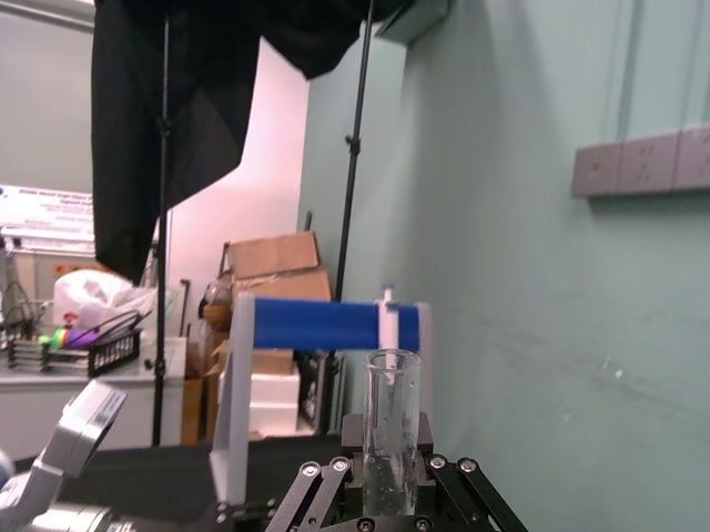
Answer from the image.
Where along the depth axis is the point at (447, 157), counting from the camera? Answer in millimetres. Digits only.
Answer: 1213
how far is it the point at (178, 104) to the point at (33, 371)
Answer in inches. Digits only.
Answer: 30.3
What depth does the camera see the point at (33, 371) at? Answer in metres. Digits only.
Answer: 1.089
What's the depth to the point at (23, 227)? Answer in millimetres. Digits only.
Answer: 2360
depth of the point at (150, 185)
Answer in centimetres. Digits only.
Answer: 108.8
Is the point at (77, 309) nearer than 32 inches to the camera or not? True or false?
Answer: False.
